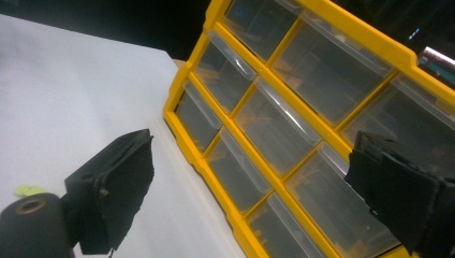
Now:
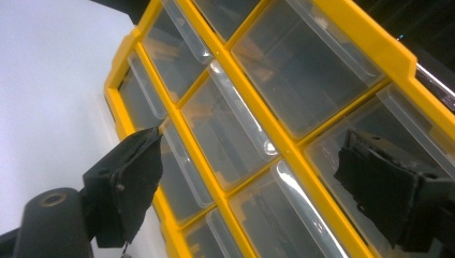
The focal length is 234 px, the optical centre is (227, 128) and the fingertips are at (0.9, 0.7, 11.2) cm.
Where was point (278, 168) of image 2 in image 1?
[323, 149]
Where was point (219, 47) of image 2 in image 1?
[262, 66]
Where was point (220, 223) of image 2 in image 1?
[280, 203]
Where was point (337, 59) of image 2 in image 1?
[357, 61]
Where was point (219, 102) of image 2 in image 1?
[266, 107]
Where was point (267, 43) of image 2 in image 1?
[296, 58]
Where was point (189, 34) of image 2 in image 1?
[235, 60]
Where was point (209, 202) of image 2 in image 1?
[268, 188]
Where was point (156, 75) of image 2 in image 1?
[209, 95]
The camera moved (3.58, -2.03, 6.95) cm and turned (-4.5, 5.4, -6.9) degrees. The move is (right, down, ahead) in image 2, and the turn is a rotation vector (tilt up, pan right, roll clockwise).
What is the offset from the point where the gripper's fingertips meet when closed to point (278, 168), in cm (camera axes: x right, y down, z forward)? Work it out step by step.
In image 1: (323, 149)
Lens distortion: small
With the camera's turn undone = (323, 149) rotated by (4.5, -5.4, 6.9) degrees = (296, 140)
Parallax in y = 140 − 168 = -28 px
Pixels from centre = 140 − 128 = 12 px
Depth = (focal length × move down − pixels from centre × move ahead) / parallax = (234 × (-2.03) − 12 × 6.95) / (-28) = (-475.02 − 83.4) / (-28) = -558.42 / (-28) = 19.9 cm
Right of the camera = (x − centre x) × depth / focal length = (278 − 227) × 19.9 / 234 = 4.3 cm
Down from the camera = (y − centre y) × depth / focal length = (168 − 128) × 19.9 / 234 = 3.4 cm
From the fingertips = (right, down, depth) − fingertips = (4.3, 3.4, 19.9) − (0.9, 0.7, 11.2) = (3.4, 2.7, 8.7) cm
Between the fingers? no
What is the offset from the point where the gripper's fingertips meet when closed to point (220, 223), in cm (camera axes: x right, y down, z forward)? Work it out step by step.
In image 1: (280, 203)
Lens distortion: small
With the camera's turn undone = (280, 203) rotated by (4.5, -5.4, 6.9) degrees = (248, 187)
Parallax in y = 187 − 223 = -36 px
Pixels from centre = 187 − 128 = 59 px
Depth = (focal length × move down − pixels from centre × move ahead) / parallax = (234 × (-2.03) − 59 × 6.95) / (-36) = (-475.02 − 410.05) / (-36) = -885.07 / (-36) = 24.6 cm
Right of the camera = (x − centre x) × depth / focal length = (220 − 227) × 24.6 / 234 = -0.7 cm
Down from the camera = (y − centre y) × depth / focal length = (223 − 128) × 24.6 / 234 = 10.0 cm
From the fingertips = (right, down, depth) − fingertips = (-0.7, 10.0, 24.6) − (0.9, 0.7, 11.2) = (-1.6, 9.3, 13.4) cm
Between the fingers? no
